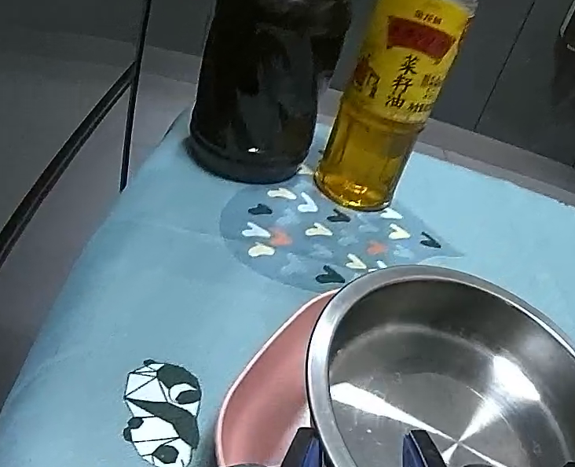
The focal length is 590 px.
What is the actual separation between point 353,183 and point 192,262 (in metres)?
0.12

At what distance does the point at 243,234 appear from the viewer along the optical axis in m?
0.31

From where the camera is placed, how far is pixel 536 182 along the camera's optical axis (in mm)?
1576

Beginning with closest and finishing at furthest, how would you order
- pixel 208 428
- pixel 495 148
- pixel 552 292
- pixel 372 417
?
pixel 372 417
pixel 208 428
pixel 552 292
pixel 495 148

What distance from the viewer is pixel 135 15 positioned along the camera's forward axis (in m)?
0.60

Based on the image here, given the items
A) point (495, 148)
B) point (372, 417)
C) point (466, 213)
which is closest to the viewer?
point (372, 417)

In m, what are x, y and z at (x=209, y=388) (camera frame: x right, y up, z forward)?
(-0.033, -0.062, 0.233)

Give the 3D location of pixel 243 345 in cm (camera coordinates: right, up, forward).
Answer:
(-2.0, -4.8, 25.4)

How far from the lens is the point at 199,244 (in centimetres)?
30.0

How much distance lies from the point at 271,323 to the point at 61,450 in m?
0.11

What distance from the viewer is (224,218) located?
0.32 metres

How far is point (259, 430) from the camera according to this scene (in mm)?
189

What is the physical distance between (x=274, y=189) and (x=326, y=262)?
66 mm

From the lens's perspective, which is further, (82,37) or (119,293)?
(82,37)

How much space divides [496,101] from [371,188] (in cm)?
125.2

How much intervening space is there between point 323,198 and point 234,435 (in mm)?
201

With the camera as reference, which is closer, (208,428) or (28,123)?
(208,428)

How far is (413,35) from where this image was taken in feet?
0.96

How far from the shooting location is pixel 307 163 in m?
0.39

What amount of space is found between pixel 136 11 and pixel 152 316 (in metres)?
0.45

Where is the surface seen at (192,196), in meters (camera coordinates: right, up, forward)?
(-0.053, 0.021, 0.330)

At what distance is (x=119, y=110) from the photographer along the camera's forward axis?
661 mm

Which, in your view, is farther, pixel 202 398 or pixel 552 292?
pixel 552 292
